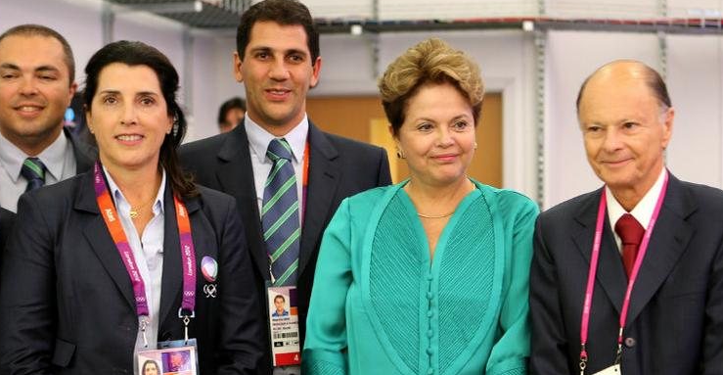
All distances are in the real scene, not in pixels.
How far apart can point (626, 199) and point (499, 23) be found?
14.5 feet

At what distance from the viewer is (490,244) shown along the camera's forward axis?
256cm

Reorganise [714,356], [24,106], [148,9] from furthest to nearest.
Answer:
[148,9], [24,106], [714,356]

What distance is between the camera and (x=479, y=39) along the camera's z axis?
7.07m

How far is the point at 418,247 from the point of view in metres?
2.57

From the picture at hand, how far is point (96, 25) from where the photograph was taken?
5.84 m

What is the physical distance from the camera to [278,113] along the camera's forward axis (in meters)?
3.00

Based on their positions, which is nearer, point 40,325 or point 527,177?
point 40,325

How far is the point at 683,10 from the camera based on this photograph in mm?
6811

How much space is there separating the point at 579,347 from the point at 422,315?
1.40ft

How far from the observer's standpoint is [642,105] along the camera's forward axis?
229 centimetres

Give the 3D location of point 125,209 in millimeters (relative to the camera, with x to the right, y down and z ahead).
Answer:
(-670, 61, 2580)

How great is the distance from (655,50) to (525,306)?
4.89 metres

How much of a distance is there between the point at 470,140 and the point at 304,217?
67 centimetres

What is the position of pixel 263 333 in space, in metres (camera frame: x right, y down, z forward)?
(-0.29, 0.44, 2.72)

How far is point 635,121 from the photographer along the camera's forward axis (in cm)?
230

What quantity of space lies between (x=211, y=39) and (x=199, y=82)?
46cm

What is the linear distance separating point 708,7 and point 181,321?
556 centimetres

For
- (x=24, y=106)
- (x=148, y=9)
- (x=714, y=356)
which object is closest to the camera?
(x=714, y=356)

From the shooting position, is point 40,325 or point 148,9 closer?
point 40,325

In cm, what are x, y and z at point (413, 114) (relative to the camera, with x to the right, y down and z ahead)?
(15, -21, 255)

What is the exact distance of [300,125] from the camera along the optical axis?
3.12m

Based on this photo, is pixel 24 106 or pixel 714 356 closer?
pixel 714 356
